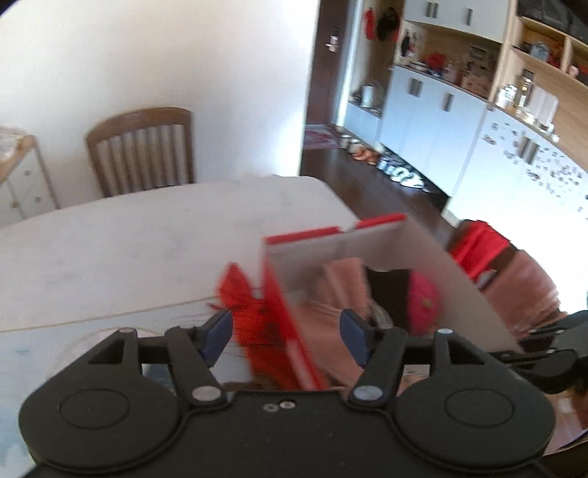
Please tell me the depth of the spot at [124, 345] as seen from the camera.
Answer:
7.7 centimetres
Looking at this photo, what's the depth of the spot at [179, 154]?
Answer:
102.8 centimetres
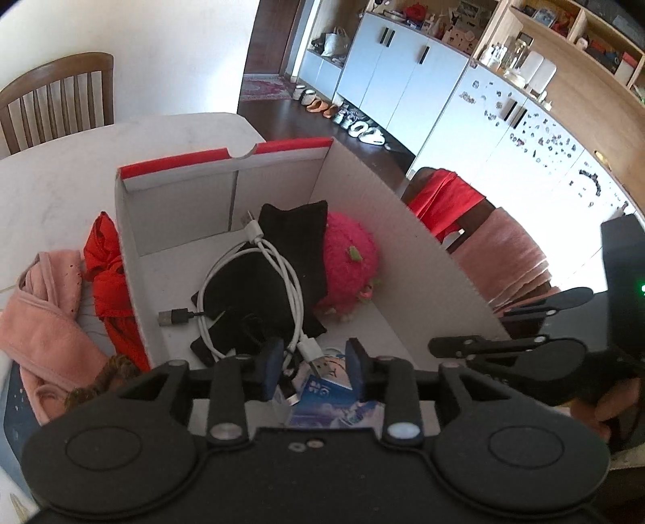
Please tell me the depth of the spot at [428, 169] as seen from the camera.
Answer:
51.4 centimetres
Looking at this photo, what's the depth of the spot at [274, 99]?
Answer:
218.2 centimetres
